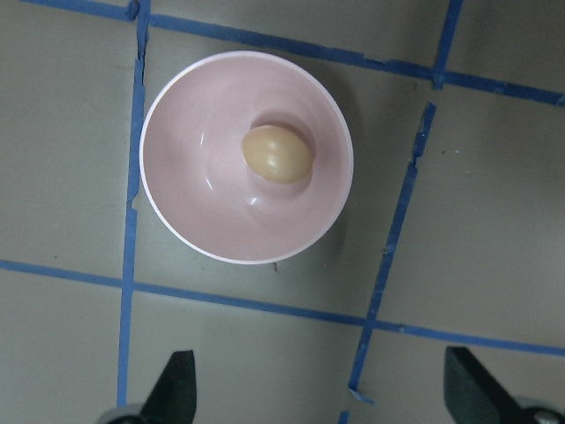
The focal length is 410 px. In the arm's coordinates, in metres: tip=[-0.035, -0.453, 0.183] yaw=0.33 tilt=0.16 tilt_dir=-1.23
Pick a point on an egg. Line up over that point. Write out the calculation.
Egg: at (277, 155)
Going straight down, the gripper lands at: (301, 229)
Offset right in the picture ≈ -0.017 m
Offset up in the picture ≈ 0.056 m
Picture right, in the arm's axes = (cos(yaw), sin(yaw)) = (cos(0.33), sin(0.33)) = (0.946, 0.324)
Picture up, in the arm's axes = (-sin(yaw), cos(yaw)) = (-0.324, 0.946)
Move = offset right · picture right + offset up · picture up = -0.017 · (0.946, 0.324) + 0.056 · (-0.324, 0.946) = (-0.034, 0.047) m
New position = tip + move = (-0.035, -0.453) + (-0.034, 0.047) = (-0.069, -0.406) m
Distance to move = √((-0.034)² + 0.047²) = 0.058 m
Lined up already (within 0.02 m)? 0.058 ≥ 0.02, so no
